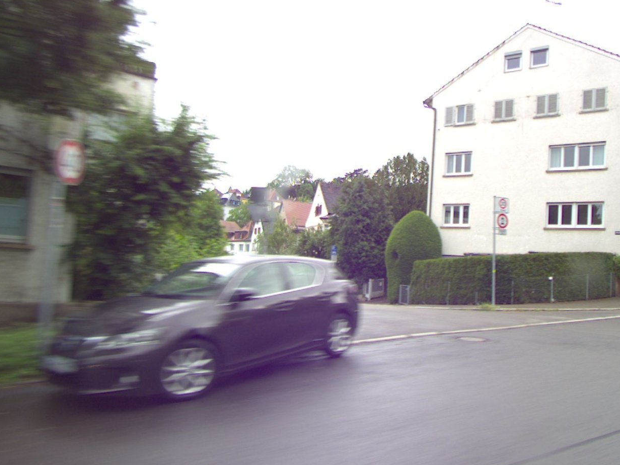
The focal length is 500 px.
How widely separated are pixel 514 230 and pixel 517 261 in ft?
21.5

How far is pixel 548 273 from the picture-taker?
1993 centimetres

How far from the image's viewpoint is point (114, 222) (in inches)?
414

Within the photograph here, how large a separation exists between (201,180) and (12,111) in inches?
152

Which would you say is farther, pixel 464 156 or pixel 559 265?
pixel 464 156

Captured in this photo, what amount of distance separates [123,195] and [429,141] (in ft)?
73.8

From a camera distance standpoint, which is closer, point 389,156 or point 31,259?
point 31,259

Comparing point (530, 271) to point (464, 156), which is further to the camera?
point (464, 156)

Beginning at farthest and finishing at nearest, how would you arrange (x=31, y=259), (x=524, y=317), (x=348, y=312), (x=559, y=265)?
(x=559, y=265), (x=524, y=317), (x=31, y=259), (x=348, y=312)

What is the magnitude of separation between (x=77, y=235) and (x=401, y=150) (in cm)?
3675

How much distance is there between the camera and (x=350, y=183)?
130 feet

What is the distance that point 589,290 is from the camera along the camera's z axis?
66.3ft

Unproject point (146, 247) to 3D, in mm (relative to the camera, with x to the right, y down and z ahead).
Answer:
(-3729, 342, 11826)

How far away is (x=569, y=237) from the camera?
24870 millimetres

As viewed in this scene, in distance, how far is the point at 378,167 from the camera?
4285 cm

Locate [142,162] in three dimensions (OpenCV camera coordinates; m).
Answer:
(-3.40, -1.38, 10.60)

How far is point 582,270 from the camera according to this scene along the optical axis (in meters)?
20.1

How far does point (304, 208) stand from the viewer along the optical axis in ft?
258

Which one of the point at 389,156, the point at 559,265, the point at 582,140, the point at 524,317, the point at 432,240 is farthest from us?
the point at 389,156

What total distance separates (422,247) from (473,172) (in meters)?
5.20

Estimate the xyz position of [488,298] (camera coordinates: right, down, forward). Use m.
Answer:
(7.80, 2.78, 21.12)

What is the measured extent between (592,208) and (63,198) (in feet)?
89.6

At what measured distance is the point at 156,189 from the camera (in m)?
10.8
